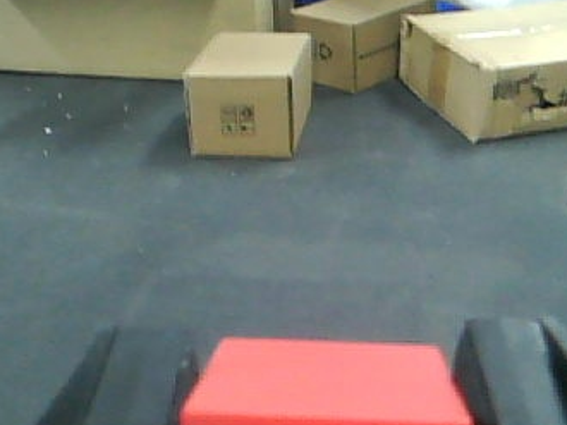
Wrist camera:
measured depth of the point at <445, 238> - 744 mm
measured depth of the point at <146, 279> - 716 mm
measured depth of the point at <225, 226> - 784 mm
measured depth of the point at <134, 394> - 96 mm
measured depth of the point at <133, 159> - 923 mm
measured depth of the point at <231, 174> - 877 mm
